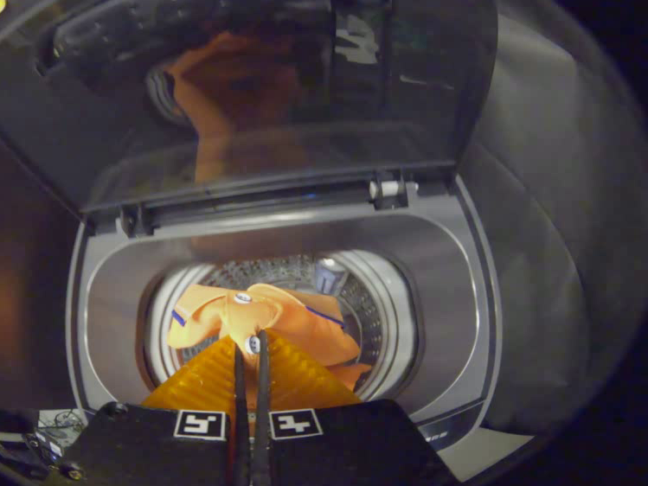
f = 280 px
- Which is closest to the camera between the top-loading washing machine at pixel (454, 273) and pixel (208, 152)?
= pixel (208, 152)
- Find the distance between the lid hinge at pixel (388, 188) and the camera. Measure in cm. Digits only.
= 20.9
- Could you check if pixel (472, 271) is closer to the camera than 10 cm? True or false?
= false
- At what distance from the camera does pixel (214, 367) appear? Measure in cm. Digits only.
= 10.3
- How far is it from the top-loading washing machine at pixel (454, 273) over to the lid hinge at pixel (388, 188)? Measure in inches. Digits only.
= 3.6
